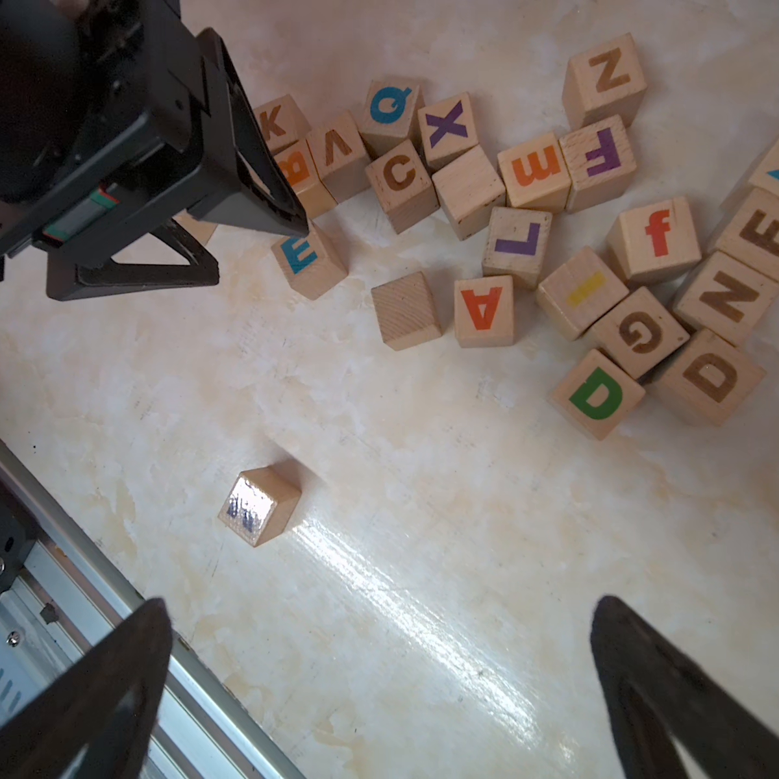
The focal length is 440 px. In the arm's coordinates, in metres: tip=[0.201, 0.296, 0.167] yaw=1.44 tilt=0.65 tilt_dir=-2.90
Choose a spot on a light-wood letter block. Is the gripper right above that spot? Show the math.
Light-wood letter block: at (579, 293)
Where the gripper would land: (449, 519)
Error right in the picture ≈ 0.067 m
Error up in the picture ≈ 0.105 m
Picture right, in the arm's axes = (cos(yaw), sin(yaw)) = (cos(1.44), sin(1.44)) = (0.130, 0.991)
Picture up, in the arm's axes = (-sin(yaw), cos(yaw)) = (-0.991, 0.130)
Move = error right × picture right + error up × picture up = 0.067 × (0.130, 0.991) + 0.105 × (-0.991, 0.130) = (-0.095, 0.080) m
Target = tip + move = (0.201, 0.296) + (-0.095, 0.080) = (0.106, 0.376) m
Length of the move = √((-0.095)² + 0.080²) = 0.124 m
Lined up (within 0.02 m)? 0.124 ≥ 0.02, so no
